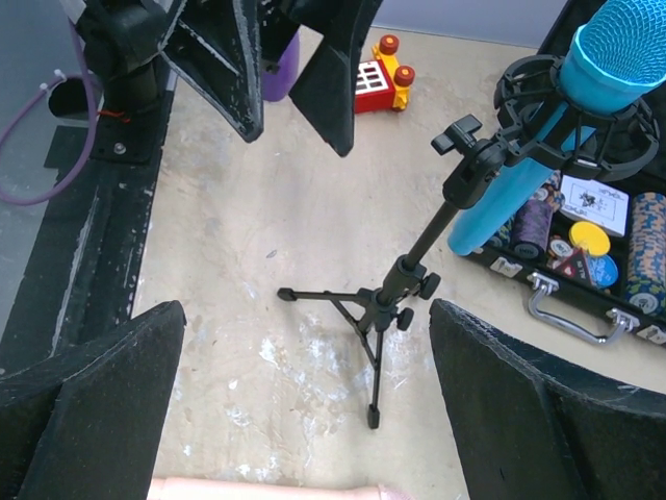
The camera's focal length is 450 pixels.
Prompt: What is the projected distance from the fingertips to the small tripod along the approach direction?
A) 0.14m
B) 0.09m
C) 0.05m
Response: A) 0.14m

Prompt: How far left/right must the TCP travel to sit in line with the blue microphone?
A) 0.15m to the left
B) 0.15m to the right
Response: B) 0.15m to the right

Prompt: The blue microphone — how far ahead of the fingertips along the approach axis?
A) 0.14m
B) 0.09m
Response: A) 0.14m

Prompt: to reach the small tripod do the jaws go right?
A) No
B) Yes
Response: B) Yes

